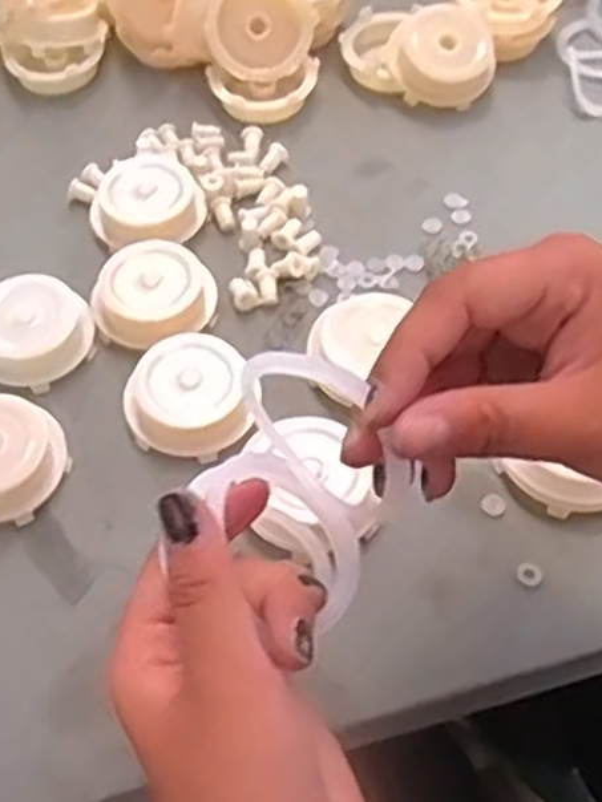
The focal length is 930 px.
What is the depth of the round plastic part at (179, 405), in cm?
40.0
